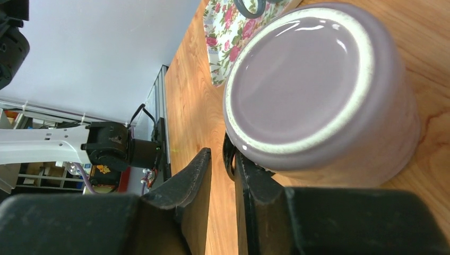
Measured along the approach axis, the fingertips are short of the floral tray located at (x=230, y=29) by 27.2 cm.
The side-to-side move that centers the gripper on the mug located at (x=322, y=123) is 5.0 cm right.
Laterally, the floral tray lies away from the gripper tips by 1.8 cm right.
